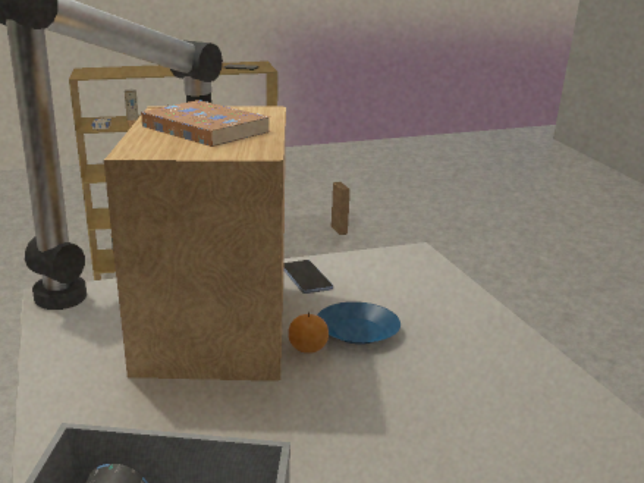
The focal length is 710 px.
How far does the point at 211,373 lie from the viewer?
1.196m

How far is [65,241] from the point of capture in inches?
54.94

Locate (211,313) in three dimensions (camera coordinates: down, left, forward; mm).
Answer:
(118, 180, 1151)

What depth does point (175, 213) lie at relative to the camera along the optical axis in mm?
1082

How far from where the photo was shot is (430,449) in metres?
1.057

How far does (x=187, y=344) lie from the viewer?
1.172m

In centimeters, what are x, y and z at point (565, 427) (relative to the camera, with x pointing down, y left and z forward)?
(28.9, -37.4, 112.5)

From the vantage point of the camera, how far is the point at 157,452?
2.882ft

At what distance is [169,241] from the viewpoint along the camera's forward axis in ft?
3.606

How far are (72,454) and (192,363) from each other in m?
0.325

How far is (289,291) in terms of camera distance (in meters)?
1.525

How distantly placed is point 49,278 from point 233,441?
0.720m
